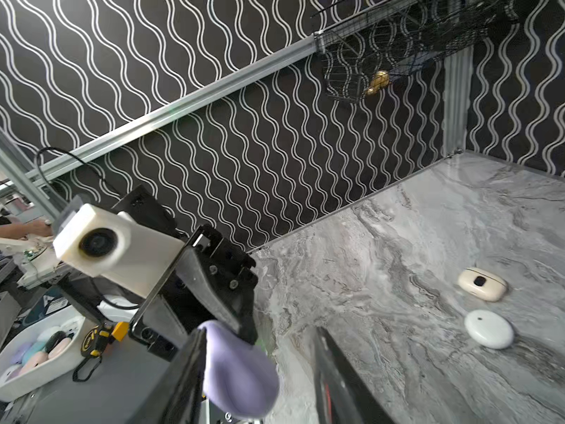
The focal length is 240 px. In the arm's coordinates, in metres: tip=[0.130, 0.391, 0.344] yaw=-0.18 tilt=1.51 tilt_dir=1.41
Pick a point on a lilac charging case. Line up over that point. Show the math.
Lilac charging case: pixel (236, 370)
Spot straight below the gripper: (273, 372)
Error right in the picture ≈ -0.015 m
Error up in the picture ≈ 0.000 m
Picture right, in the arm's axes = (cos(yaw), sin(yaw)) = (cos(-0.18), sin(-0.18)) = (0.984, -0.179)
Picture up, in the arm's axes = (-sin(yaw), cos(yaw)) = (0.179, 0.984)
Move = error right × picture right + error up × picture up = -0.015 × (0.984, -0.179) + 0.000 × (0.179, 0.984) = (-0.015, 0.003) m
Target = tip + move = (0.130, 0.391) + (-0.015, 0.003) = (0.115, 0.394) m
Length of the move = √((-0.015)² + 0.003²) = 0.015 m
Lined up before moving (within 0.02 m)? 0.015 < 0.02, so yes
